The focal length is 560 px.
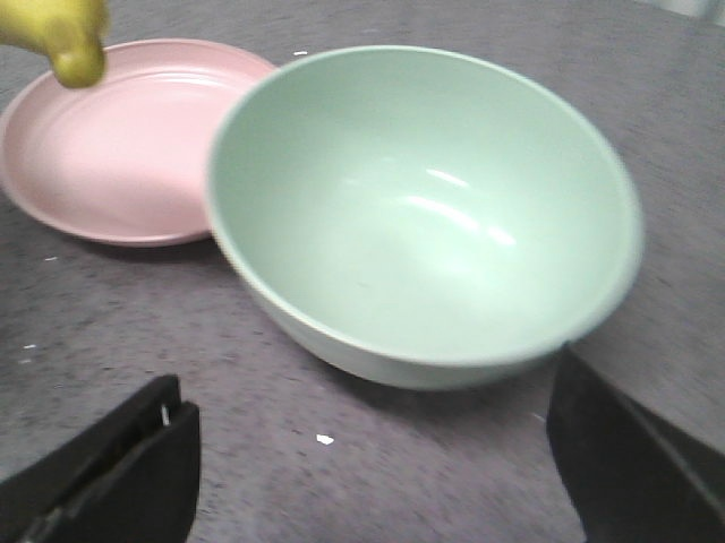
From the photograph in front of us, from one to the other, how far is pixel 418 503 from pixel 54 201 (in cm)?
27.4

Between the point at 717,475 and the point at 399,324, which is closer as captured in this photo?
the point at 717,475

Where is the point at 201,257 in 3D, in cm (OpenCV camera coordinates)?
(-9.6, -0.1, 33.9)

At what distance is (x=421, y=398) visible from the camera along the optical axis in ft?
0.96

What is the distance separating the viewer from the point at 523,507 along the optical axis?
0.871 feet

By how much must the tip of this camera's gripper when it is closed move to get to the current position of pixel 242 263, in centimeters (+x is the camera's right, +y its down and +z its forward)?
(-4.9, -3.0, 10.4)

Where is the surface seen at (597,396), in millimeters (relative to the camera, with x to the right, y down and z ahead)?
(41, 24, 96)

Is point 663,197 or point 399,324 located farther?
point 663,197

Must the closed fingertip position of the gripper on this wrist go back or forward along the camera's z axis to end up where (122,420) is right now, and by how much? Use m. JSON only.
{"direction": "back", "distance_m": 0.025}

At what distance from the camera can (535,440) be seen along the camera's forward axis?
0.935ft

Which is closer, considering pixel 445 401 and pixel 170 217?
pixel 445 401

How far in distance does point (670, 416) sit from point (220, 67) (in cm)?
37.8

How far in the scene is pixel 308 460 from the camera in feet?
0.89

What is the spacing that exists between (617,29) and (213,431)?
51.5 cm

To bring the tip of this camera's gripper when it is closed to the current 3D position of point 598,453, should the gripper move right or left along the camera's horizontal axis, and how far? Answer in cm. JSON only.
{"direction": "right", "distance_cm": 3.7}

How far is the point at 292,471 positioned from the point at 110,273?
0.16m

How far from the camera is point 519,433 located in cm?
28.7

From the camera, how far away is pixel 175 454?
105 millimetres

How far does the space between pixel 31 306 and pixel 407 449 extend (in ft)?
0.72

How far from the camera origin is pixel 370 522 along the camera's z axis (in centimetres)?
25.7

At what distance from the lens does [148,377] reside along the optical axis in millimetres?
291

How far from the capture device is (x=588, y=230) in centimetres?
27.9

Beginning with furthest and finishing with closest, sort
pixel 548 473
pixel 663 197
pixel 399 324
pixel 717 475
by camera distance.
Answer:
pixel 663 197 > pixel 399 324 > pixel 548 473 > pixel 717 475

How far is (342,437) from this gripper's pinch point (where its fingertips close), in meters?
0.17

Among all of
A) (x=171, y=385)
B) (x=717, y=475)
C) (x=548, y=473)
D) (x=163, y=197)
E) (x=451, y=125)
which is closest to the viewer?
(x=717, y=475)

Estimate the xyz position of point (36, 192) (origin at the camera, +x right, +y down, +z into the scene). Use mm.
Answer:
(-197, -40, 344)

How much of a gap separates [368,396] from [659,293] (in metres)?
0.20
